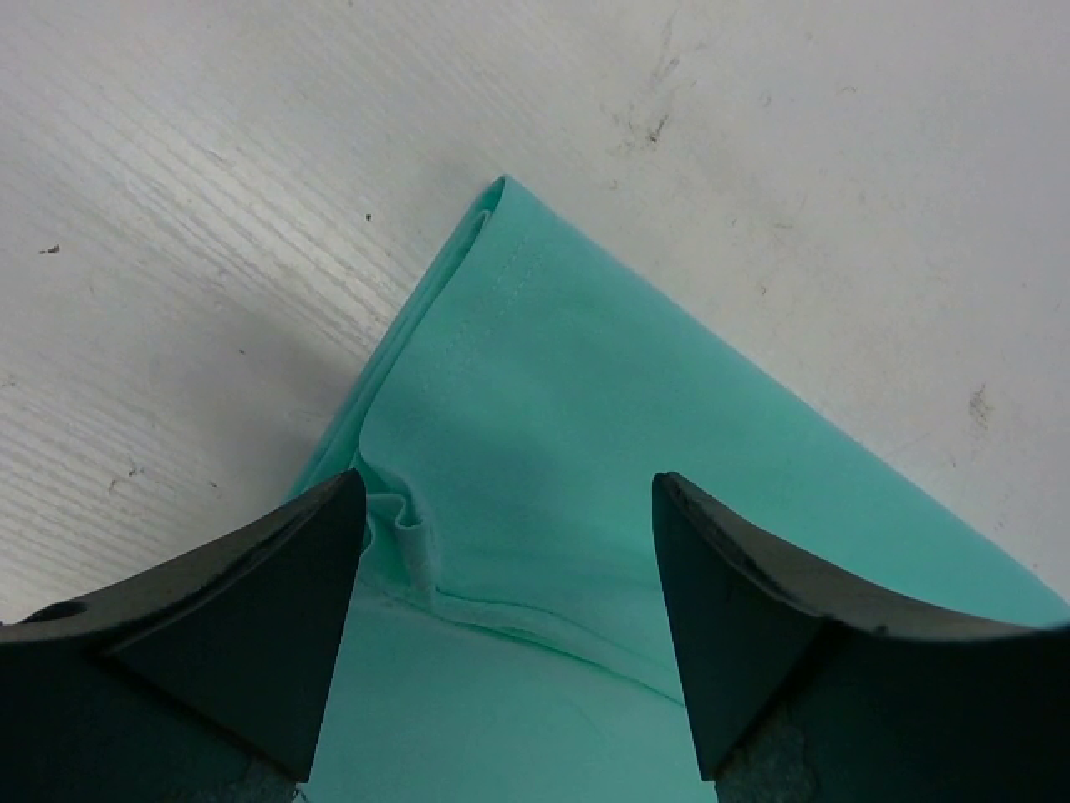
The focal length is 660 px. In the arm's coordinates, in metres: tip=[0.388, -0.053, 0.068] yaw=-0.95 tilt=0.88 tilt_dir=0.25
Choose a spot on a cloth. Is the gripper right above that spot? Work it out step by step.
Cloth: at (537, 380)
Where the gripper would land: (451, 455)
Offset right in the picture ≈ 0.027 m
Offset up in the picture ≈ 0.022 m
Picture right, in the arm's axes = (cos(yaw), sin(yaw)) = (cos(-0.95), sin(-0.95)) = (0.582, -0.813)
Picture up, in the arm's axes = (-sin(yaw), cos(yaw)) = (0.813, 0.582)
Move = offset right × picture right + offset up × picture up = 0.027 × (0.582, -0.813) + 0.022 × (0.813, 0.582) = (0.034, -0.009) m
Goal = tip + move = (0.388, -0.053) + (0.034, -0.009) = (0.422, -0.062) m
Distance to move = √(0.034² + (-0.009)²) = 0.035 m
Lined up (within 0.02 m)? 0.035 ≥ 0.02, so no
